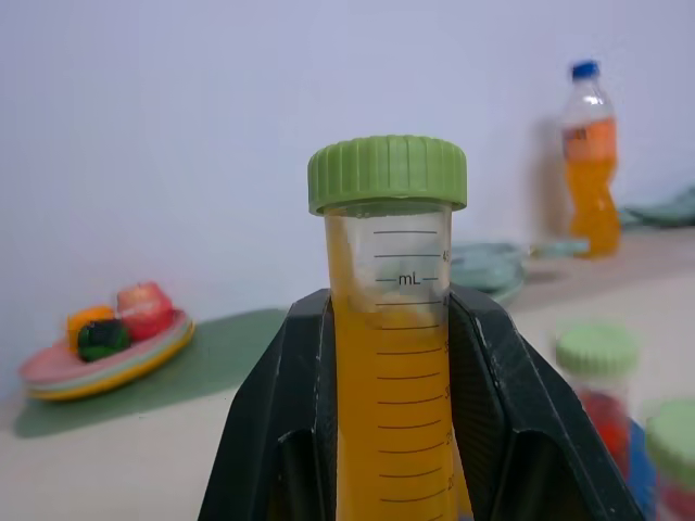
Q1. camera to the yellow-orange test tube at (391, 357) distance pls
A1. I'd estimate 3.4 in.

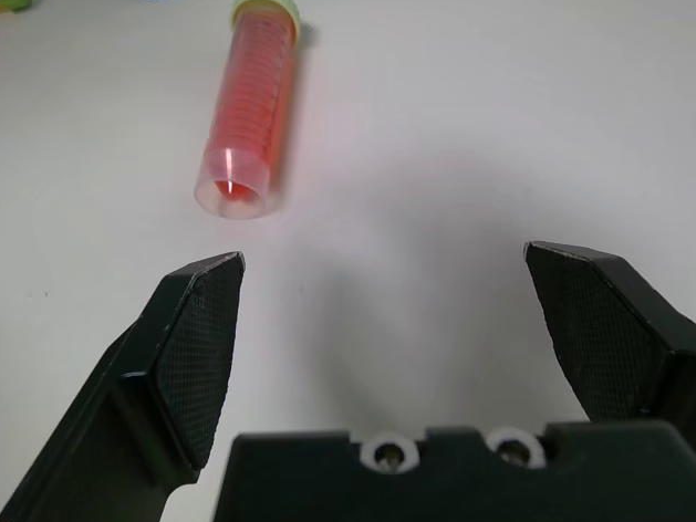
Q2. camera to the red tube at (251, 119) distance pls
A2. I'd estimate 6.9 in.

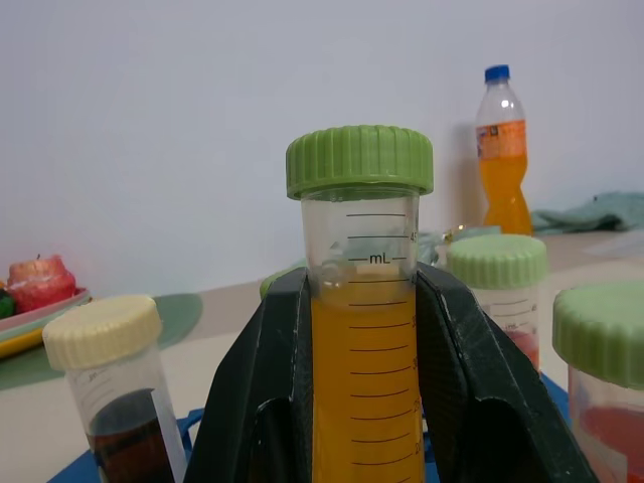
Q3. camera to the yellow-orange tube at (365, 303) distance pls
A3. I'd estimate 3.4 in.

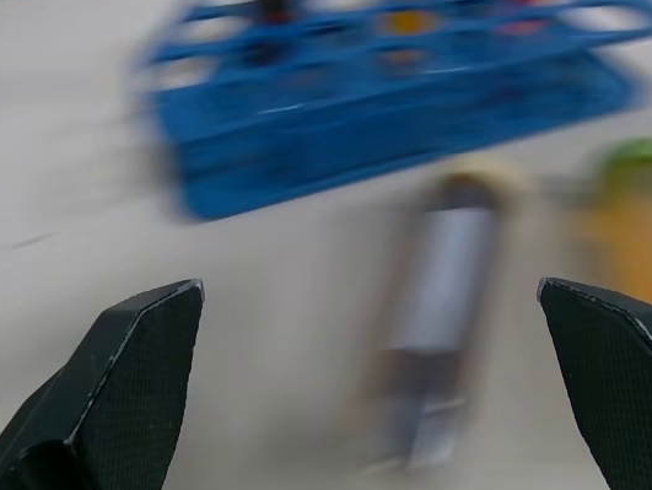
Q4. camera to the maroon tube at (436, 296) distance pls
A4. I'd estimate 6.2 in.

